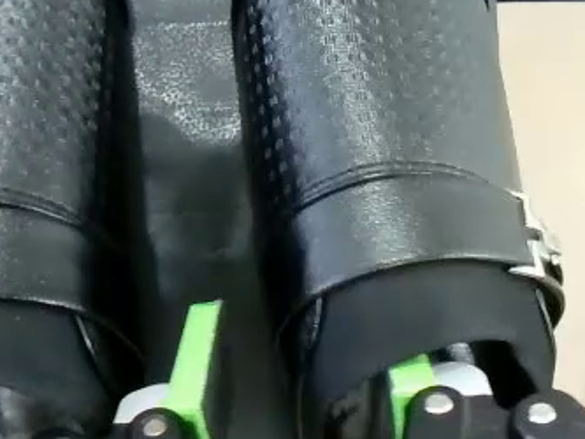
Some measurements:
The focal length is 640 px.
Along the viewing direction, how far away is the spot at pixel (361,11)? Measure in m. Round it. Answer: 0.14 m or so.
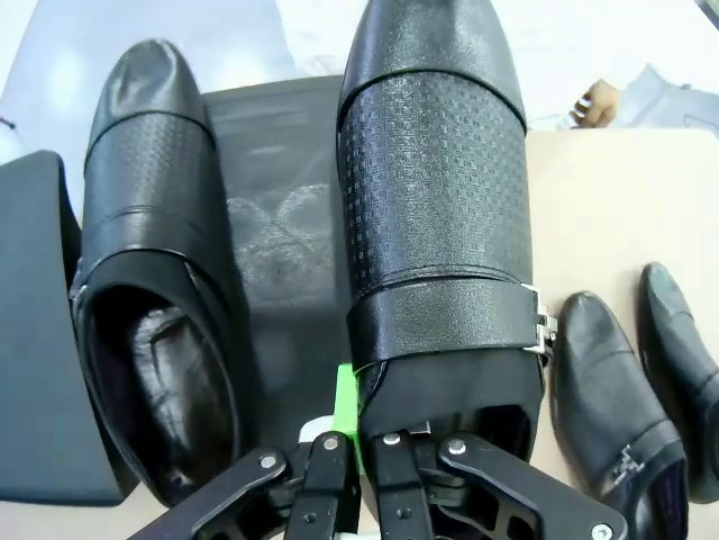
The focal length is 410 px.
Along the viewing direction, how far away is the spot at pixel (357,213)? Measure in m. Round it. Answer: 0.13 m or so.
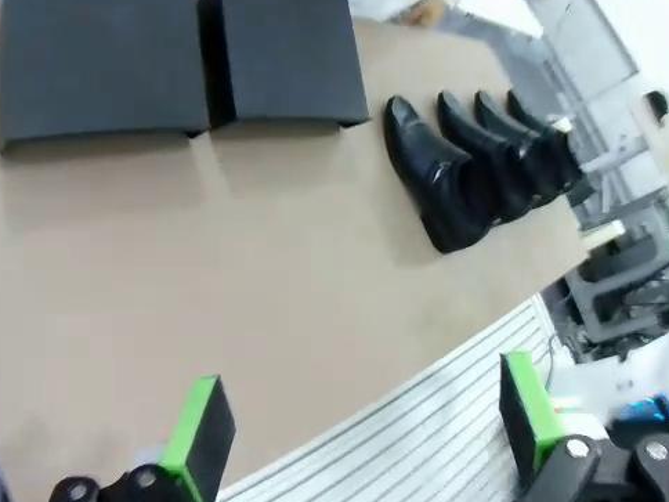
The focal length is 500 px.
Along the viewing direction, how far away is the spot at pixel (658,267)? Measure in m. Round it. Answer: 2.16 m or so.
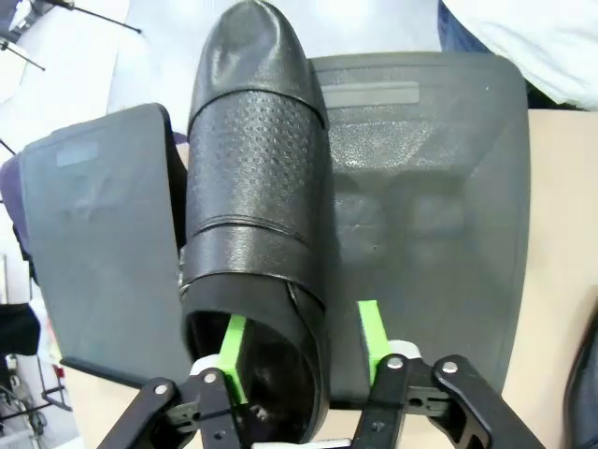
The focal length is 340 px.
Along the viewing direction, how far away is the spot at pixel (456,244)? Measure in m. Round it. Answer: 0.20 m or so.
